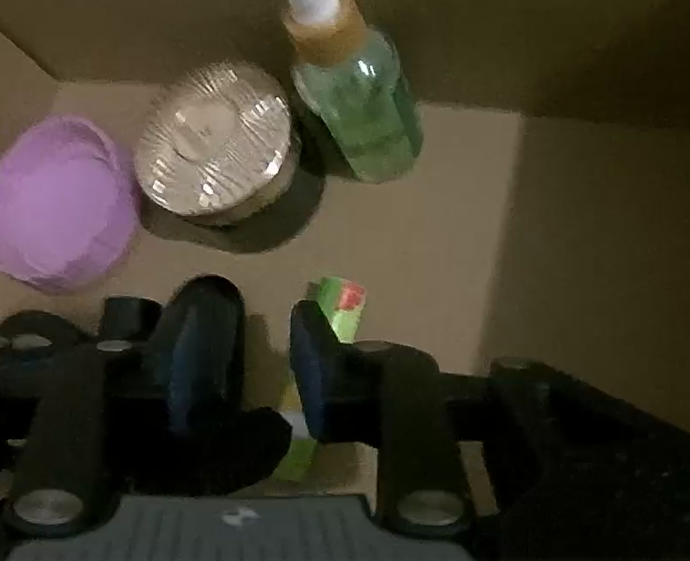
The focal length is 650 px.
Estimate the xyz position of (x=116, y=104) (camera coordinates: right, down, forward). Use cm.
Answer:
(-10.6, -8.1, 28.1)

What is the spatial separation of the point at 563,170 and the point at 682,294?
0.06 m

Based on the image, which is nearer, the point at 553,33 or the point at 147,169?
the point at 553,33

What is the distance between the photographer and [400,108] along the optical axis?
0.645 ft

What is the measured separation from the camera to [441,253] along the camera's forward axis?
8.83 inches

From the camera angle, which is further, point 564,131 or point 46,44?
point 46,44

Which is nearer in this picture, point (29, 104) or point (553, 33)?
point (553, 33)

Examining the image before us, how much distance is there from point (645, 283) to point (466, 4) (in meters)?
0.11

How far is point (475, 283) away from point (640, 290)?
0.06 m

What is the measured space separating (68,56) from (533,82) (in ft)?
0.67

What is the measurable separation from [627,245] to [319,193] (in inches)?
4.40

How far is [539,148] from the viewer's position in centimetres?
22.4

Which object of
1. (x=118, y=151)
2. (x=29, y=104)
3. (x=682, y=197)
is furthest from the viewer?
(x=29, y=104)

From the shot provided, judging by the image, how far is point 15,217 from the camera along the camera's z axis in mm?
259

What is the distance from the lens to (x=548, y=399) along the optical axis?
8.8 centimetres

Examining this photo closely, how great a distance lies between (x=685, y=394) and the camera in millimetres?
188

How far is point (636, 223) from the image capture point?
0.680ft

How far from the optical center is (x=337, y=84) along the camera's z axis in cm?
18.2

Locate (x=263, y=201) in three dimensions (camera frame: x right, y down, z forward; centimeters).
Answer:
(-2.6, -2.6, 20.8)

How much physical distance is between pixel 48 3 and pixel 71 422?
216 mm

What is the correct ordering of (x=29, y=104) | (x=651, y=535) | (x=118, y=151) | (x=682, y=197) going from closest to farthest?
(x=651, y=535)
(x=682, y=197)
(x=118, y=151)
(x=29, y=104)

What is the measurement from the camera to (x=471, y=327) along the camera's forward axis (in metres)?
0.21

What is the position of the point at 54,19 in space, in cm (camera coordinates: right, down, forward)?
(-12.2, -10.9, 23.9)
